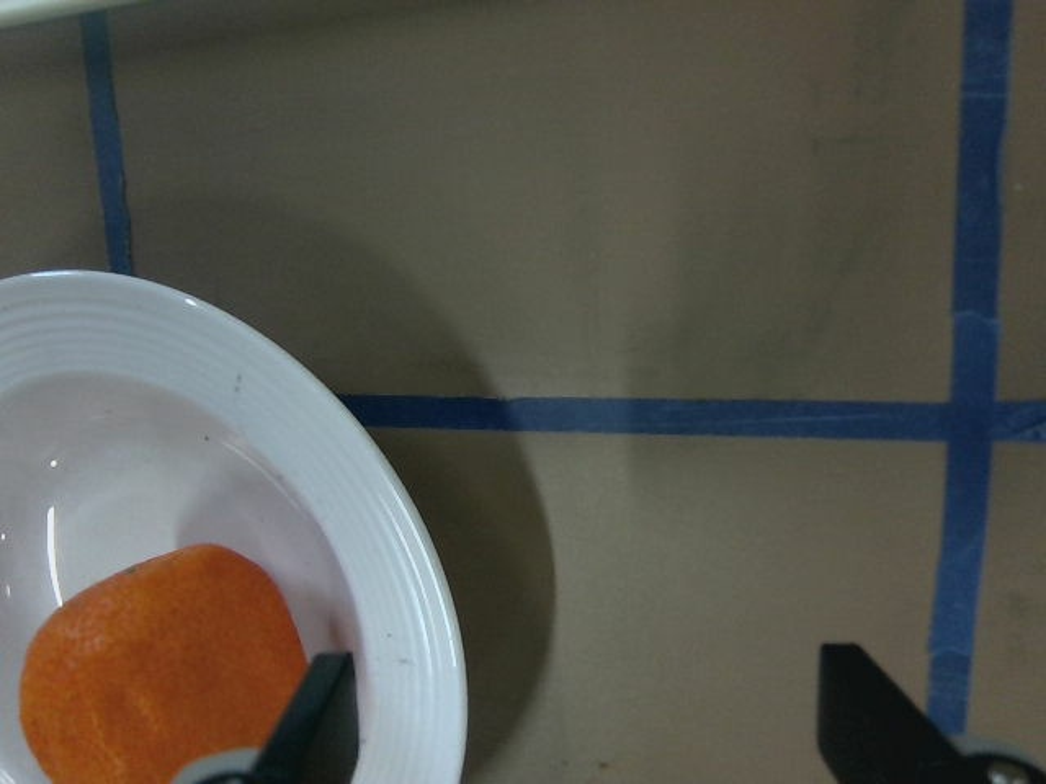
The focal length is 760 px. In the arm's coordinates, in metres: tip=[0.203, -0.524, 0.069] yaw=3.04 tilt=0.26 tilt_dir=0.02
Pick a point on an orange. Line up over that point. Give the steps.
Orange: at (156, 670)
Spot straight below the gripper: (621, 565)
Error right in the image ≈ -0.109 m
Error up in the image ≈ -0.014 m
Image right, in the arm's axes = (cos(yaw), sin(yaw)) = (cos(3.04), sin(3.04)) = (-0.995, 0.101)
Image up, in the arm's axes = (-sin(yaw), cos(yaw)) = (-0.101, -0.995)
Move = error right × image right + error up × image up = -0.109 × (-0.995, 0.101) + (-0.014) × (-0.101, -0.995) = (0.110, 0.003) m
New position = tip + move = (0.203, -0.524) + (0.110, 0.003) = (0.313, -0.521) m
Distance to move = √(0.110² + 0.003²) = 0.110 m
Lined up before moving (within 0.02 m)? 0.110 ≥ 0.02, so no
